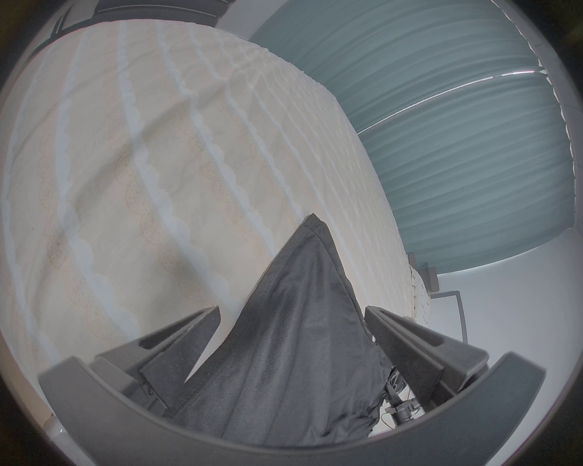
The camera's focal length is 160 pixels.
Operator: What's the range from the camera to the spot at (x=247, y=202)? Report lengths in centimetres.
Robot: 17.5
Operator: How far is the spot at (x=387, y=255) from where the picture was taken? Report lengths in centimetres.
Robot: 60.7
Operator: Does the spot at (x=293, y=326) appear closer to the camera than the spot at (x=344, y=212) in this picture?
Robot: yes
